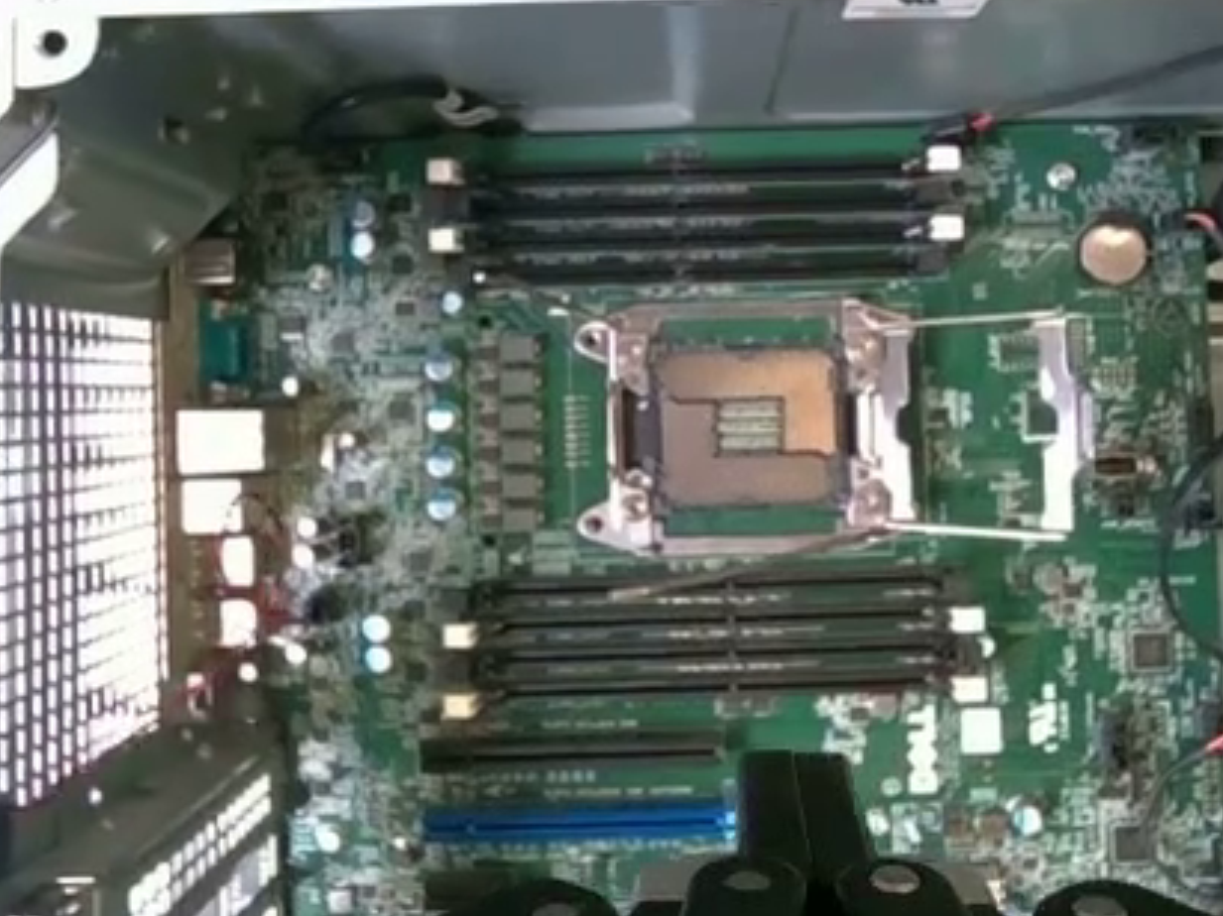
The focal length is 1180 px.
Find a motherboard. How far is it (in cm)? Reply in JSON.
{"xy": [694, 450], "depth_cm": 35.7}
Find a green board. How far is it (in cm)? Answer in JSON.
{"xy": [1099, 697], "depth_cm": 35.6}
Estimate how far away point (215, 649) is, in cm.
34.2
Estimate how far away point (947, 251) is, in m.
0.354
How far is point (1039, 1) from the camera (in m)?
0.237
